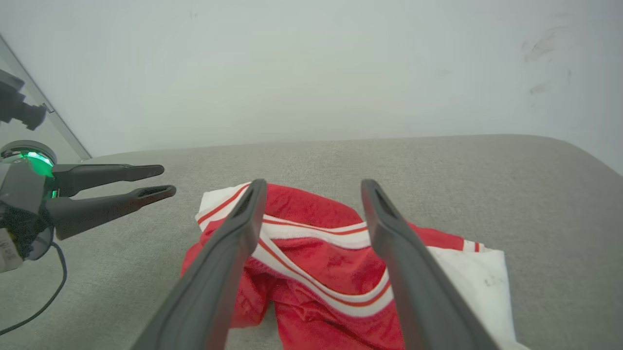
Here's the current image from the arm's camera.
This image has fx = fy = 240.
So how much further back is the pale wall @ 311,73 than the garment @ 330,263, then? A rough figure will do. 388 millimetres.
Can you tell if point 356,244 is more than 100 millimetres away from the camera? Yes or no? Yes.
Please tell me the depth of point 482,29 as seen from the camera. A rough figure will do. 449 millimetres.
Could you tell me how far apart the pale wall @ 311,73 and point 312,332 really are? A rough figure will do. 520 millimetres.
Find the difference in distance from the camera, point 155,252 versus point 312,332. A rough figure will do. 108 millimetres.
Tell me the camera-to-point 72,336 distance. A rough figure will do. 215 millimetres.
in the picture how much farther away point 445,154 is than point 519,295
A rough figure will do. 175 millimetres.
